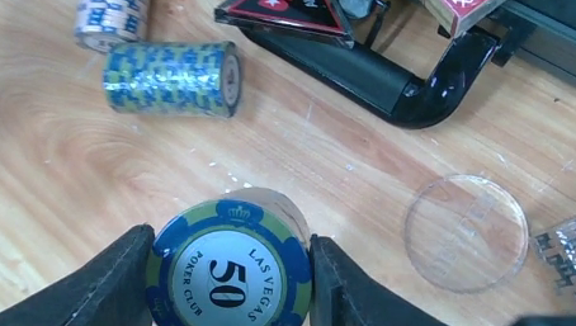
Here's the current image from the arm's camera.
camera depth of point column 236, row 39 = 12 inches
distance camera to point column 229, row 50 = 11 inches
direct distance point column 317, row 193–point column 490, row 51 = 4 inches
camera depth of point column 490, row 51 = 10 inches
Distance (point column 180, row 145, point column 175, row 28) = 3 inches
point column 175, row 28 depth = 13 inches
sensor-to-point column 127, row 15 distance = 12 inches
